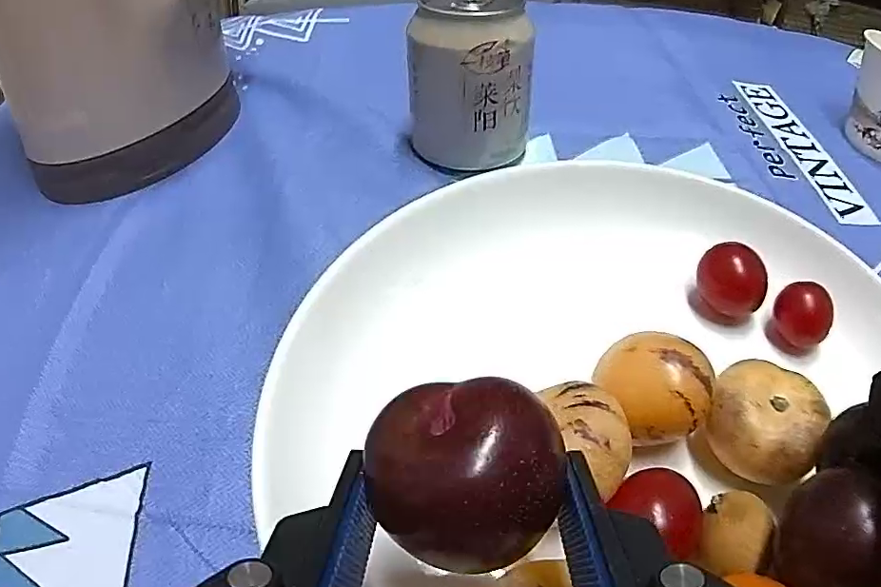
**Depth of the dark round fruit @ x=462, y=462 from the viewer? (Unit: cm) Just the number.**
10.0

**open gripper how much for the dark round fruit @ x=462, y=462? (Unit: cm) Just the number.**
3.7

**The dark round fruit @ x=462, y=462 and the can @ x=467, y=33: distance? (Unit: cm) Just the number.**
21.6

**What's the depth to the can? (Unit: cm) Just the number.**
24.9

